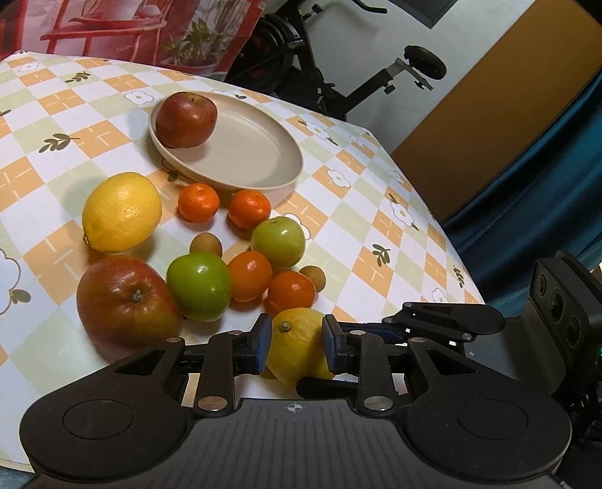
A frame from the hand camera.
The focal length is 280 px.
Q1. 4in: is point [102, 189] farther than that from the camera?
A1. Yes

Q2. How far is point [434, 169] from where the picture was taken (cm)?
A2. 86.2cm or so.

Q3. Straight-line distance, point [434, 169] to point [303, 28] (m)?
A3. It comes to 0.887m.

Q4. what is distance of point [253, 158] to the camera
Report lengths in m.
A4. Approximately 0.330m.

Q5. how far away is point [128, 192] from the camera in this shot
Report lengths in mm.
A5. 161mm, roughly.

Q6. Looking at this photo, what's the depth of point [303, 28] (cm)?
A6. It's roughly 99.5cm from the lens.

